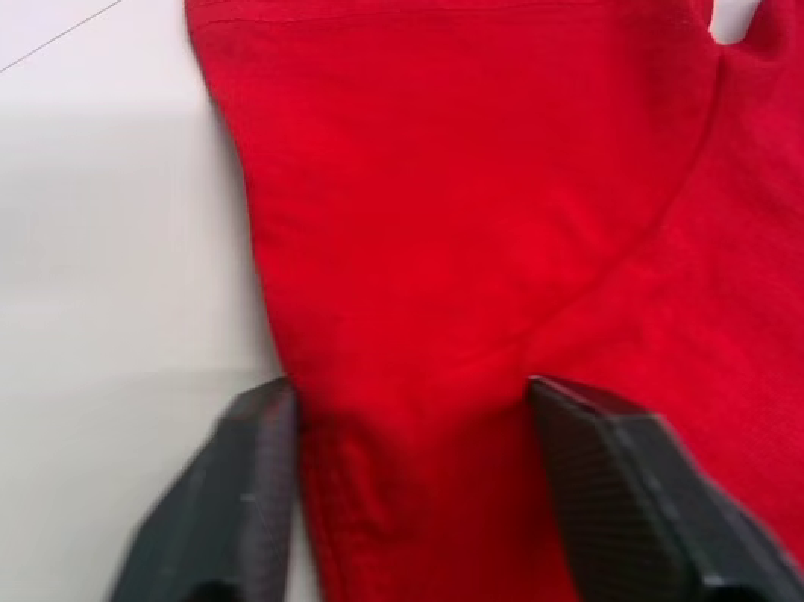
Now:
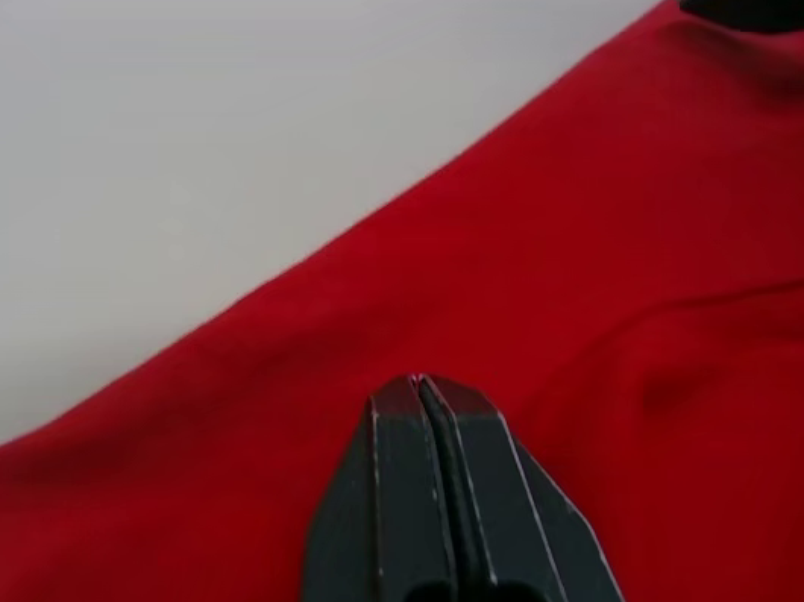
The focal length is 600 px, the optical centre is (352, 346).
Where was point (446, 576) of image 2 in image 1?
on the gripper
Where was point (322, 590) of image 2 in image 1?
on the gripper
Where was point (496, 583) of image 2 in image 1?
on the gripper
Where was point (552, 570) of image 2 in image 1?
on the gripper
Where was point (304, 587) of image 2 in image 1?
on the gripper
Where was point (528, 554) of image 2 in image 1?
on the gripper
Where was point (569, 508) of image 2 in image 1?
on the gripper
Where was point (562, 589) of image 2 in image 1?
on the gripper
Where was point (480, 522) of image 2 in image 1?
on the gripper
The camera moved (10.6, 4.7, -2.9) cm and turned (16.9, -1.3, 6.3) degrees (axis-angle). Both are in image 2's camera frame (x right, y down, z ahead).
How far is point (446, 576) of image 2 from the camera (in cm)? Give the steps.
In image 1: it moves with the camera, so can't triangulate
Depth ≈ 5.5 cm
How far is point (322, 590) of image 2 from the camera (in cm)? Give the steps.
In image 1: it moves with the camera, so can't triangulate
Depth ≈ 5.7 cm
